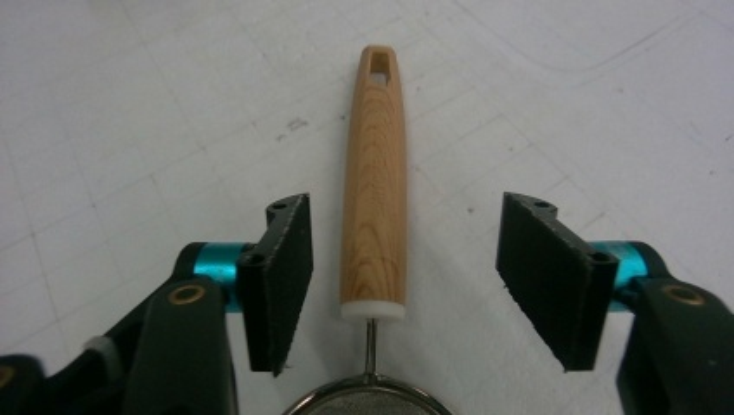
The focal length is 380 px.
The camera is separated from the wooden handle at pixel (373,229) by 12.4 cm.
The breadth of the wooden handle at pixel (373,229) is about 2.2 cm.
